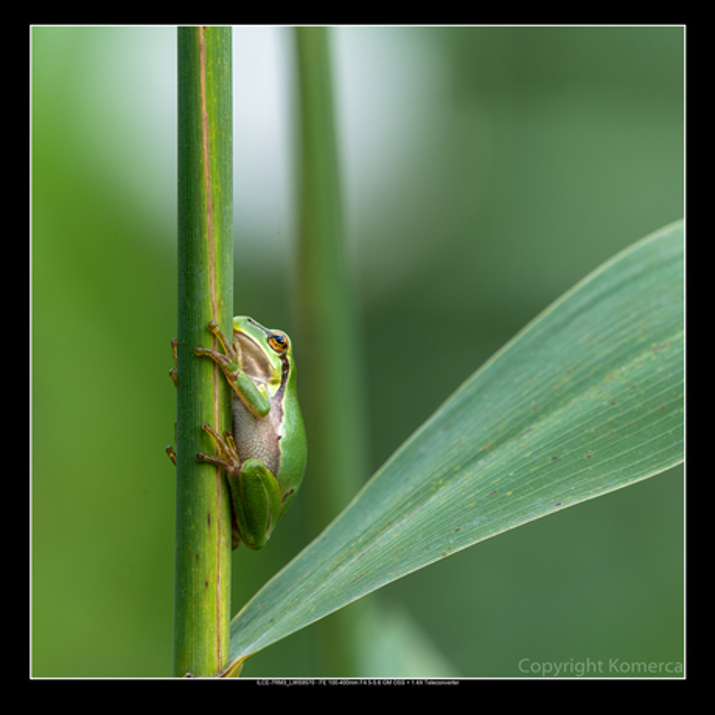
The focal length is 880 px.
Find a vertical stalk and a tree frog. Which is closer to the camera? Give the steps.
Vertical stalk: pixel (193, 331), depth ≈ 13.6 cm
Tree frog: pixel (260, 428), depth ≈ 17.6 cm
Depths: 13.6 < 17.6
Answer: vertical stalk
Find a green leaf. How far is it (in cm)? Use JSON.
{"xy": [510, 440], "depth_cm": 14.3}
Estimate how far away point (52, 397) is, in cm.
20.9
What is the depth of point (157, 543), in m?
0.22
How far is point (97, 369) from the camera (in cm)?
21.2
